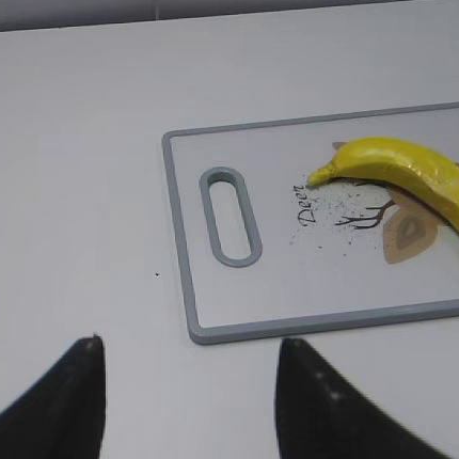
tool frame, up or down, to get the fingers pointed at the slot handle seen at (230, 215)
Down.
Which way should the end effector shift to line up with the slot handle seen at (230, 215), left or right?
Right.
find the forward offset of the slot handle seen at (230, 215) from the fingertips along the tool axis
30.1 cm.
